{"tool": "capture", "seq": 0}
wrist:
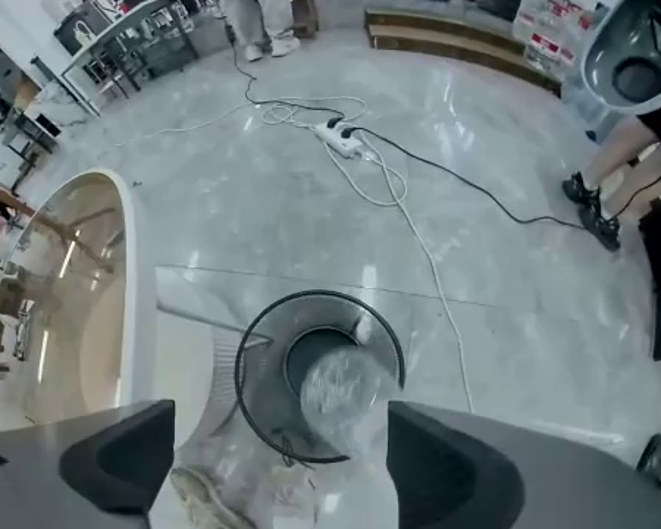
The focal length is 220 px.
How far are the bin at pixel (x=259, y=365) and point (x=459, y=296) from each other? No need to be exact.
57 cm
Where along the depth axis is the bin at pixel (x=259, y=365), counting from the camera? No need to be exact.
51 cm
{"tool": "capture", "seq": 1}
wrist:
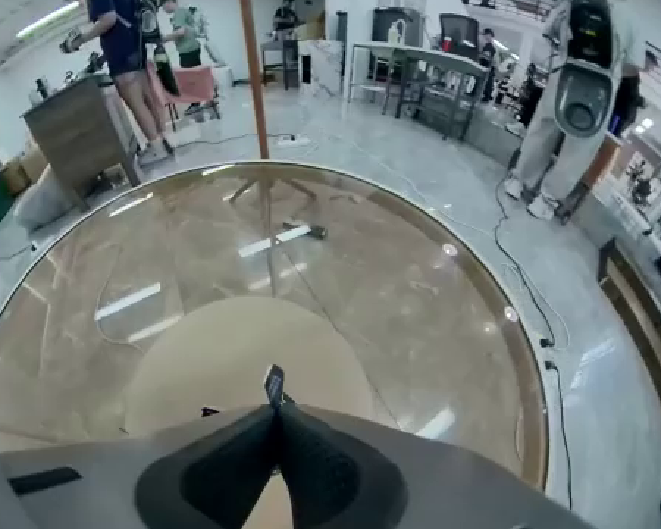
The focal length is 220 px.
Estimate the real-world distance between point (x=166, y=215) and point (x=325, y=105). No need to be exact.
288 cm
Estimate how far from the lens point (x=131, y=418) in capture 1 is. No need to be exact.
23 cm
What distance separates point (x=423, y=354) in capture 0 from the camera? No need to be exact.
53 cm
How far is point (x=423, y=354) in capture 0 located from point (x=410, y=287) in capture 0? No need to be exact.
18 cm
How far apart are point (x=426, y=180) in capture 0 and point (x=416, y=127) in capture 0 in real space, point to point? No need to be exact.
30 cm
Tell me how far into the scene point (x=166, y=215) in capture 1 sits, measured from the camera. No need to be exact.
29 cm
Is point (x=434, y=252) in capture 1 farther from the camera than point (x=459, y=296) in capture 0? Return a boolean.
false
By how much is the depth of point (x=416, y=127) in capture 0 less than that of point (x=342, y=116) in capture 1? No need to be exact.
126 cm
